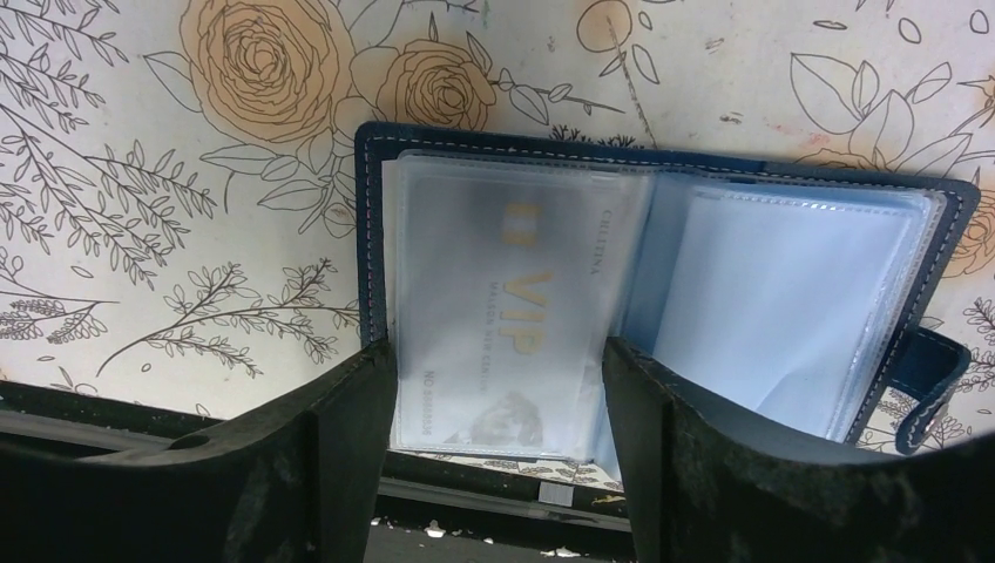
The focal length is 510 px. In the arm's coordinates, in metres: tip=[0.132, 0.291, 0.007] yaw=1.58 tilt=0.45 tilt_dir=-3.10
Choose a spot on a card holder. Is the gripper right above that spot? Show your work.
Card holder: at (778, 270)
Going straight down, the gripper lands at: (499, 349)
Error right in the image ≈ 0.070 m
Error up in the image ≈ 0.029 m
Image right, in the arm's axes = (cos(yaw), sin(yaw)) = (cos(1.58), sin(1.58)) = (-0.009, 1.000)
Image up, in the arm's axes = (-sin(yaw), cos(yaw)) = (-1.000, -0.009)
Move = error right × image right + error up × image up = 0.070 × (-0.009, 1.000) + 0.029 × (-1.000, -0.009) = (-0.030, 0.070) m
Target = tip + move = (0.132, 0.291) + (-0.030, 0.070) = (0.102, 0.361) m
Distance to move = √((-0.030)² + 0.070²) = 0.076 m
Lined up (within 0.02 m)? 0.076 ≥ 0.02, so no
